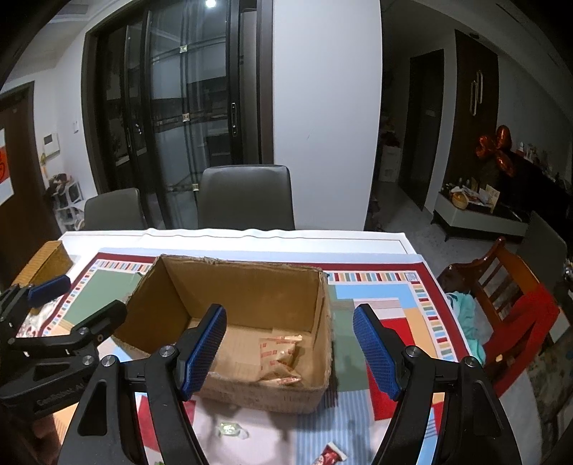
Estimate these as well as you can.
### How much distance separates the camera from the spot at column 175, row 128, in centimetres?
~119.8 centimetres

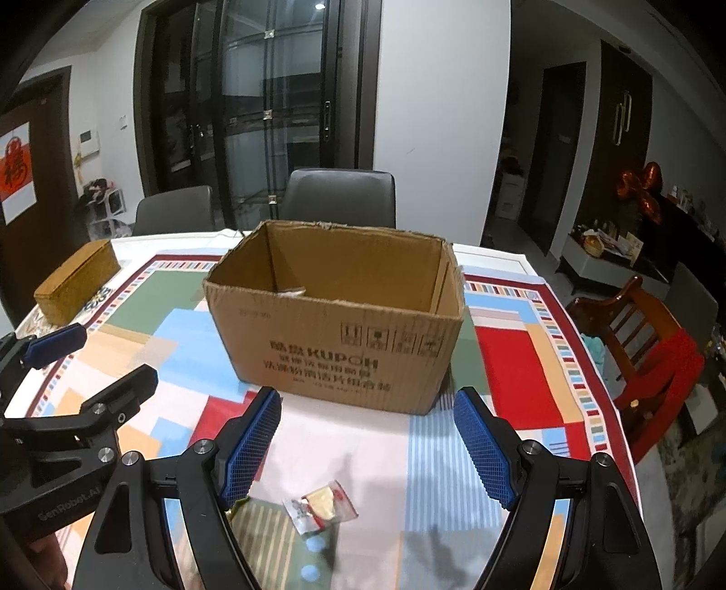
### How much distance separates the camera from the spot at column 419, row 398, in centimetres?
~27.4 centimetres

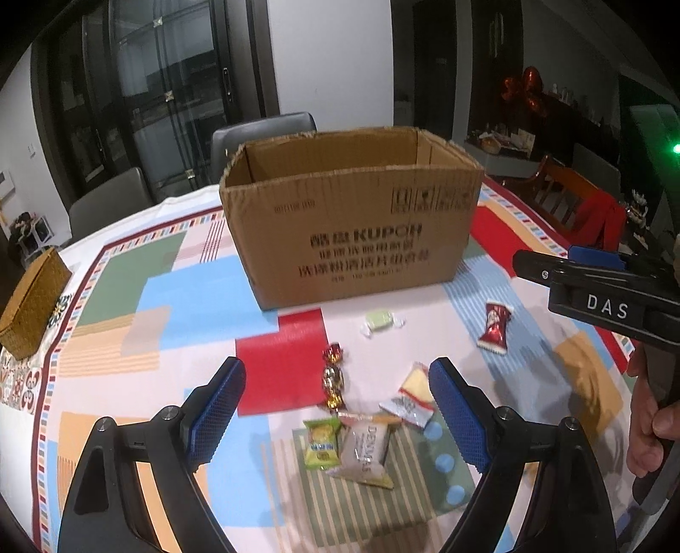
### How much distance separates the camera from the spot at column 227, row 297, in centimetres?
~30.8 centimetres

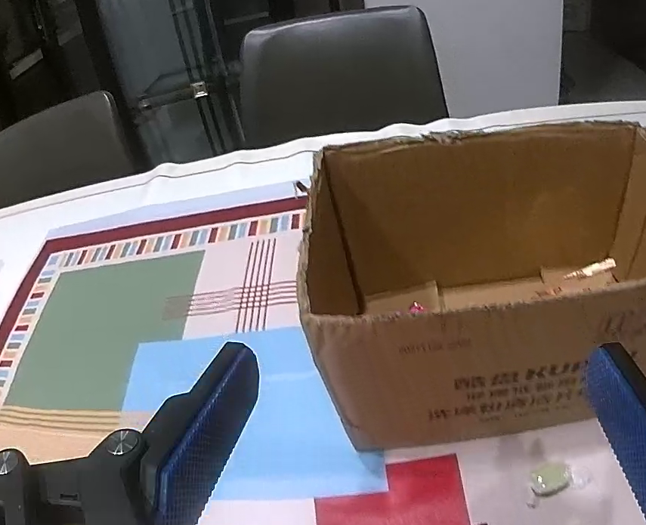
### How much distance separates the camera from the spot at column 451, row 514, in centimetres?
~25.6 centimetres

